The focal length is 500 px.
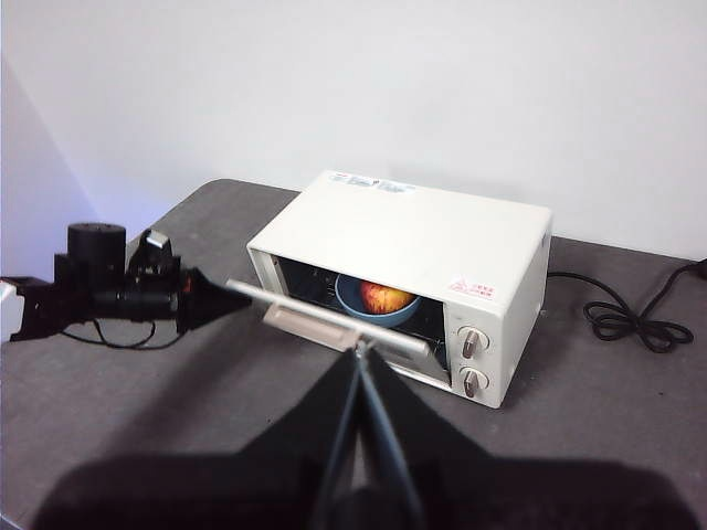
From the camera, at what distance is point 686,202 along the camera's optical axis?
0.765 m

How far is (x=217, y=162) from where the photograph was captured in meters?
1.221

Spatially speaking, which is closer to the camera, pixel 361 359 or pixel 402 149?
pixel 361 359

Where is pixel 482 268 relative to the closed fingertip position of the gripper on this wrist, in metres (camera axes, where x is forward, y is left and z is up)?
(0.445, -0.139, 0.020)

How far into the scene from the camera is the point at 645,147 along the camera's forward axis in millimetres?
738

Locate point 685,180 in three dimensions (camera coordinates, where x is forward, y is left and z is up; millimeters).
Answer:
(743, -480, 123)

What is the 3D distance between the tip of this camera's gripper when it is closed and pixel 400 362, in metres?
0.561

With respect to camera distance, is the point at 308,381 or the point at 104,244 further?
the point at 308,381

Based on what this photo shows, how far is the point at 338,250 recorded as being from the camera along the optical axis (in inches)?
25.35

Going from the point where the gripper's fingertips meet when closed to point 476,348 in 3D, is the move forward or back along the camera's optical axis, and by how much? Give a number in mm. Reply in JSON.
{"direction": "forward", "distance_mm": 443}

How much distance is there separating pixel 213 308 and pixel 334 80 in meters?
0.492

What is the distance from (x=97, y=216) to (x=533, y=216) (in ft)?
4.945

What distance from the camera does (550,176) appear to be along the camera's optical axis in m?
0.842

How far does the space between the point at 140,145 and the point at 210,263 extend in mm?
525

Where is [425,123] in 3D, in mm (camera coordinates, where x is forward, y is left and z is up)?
(883, -112, 249)

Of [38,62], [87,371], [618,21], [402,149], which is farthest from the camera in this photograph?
[38,62]

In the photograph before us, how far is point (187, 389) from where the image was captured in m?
0.766

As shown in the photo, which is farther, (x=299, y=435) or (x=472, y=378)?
(x=472, y=378)

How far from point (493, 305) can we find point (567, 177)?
1.324 feet

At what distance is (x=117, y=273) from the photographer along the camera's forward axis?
23.01 inches

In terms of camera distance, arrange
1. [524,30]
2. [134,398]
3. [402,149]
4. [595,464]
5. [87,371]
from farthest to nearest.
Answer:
[402,149], [87,371], [134,398], [524,30], [595,464]

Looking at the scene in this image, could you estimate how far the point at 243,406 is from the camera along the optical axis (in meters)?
0.727

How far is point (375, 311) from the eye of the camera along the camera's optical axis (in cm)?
63.6

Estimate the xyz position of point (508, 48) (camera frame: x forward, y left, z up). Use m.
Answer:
(0.736, -0.215, 0.317)

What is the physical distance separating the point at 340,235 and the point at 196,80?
631 millimetres

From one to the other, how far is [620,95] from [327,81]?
48.9 centimetres

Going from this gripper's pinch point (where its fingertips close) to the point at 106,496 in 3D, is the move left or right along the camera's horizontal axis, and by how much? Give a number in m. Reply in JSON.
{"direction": "left", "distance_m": 0.026}
